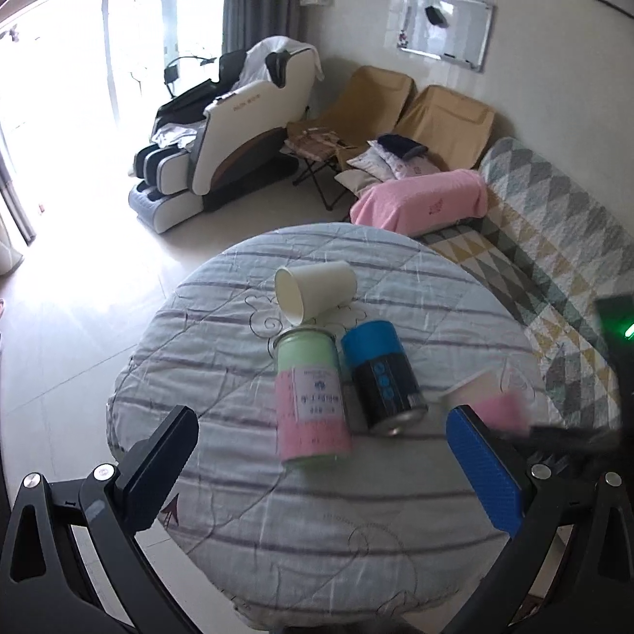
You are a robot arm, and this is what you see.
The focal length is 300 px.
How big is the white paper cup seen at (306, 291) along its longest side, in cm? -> Roughly 10.2 centimetres.
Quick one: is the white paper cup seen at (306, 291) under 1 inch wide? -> no
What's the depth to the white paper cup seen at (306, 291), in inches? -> 13.2 inches from the camera.
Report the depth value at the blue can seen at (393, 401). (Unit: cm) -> Close to 26.9 centimetres.
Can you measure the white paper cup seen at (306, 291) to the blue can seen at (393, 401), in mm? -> Close to 152 millimetres.
